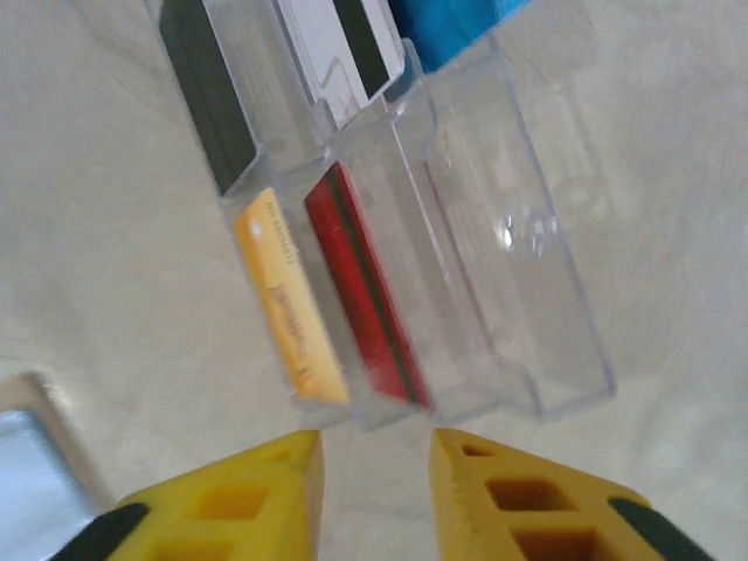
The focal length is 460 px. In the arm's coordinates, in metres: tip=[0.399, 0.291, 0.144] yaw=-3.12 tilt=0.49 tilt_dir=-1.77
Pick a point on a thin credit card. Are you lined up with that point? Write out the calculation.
Thin credit card: at (333, 207)
Spot straight below the gripper: (351, 382)
Error right in the image ≈ -0.006 m
Error up in the image ≈ 0.063 m
Image right, in the arm's axes = (cos(yaw), sin(yaw)) = (cos(-3.12), sin(-3.12)) = (-1.000, -0.022)
Image up, in the arm's axes = (-sin(yaw), cos(yaw)) = (0.022, -1.000)
Move = error right × image right + error up × image up = -0.006 × (-1.000, -0.022) + 0.063 × (0.022, -1.000) = (0.007, -0.063) m
Target = tip + move = (0.399, 0.291) + (0.007, -0.063) = (0.406, 0.228) m
Distance to move = √(0.007² + (-0.063)²) = 0.063 m
Lined up (within 0.02 m)? 0.063 ≥ 0.02, so no
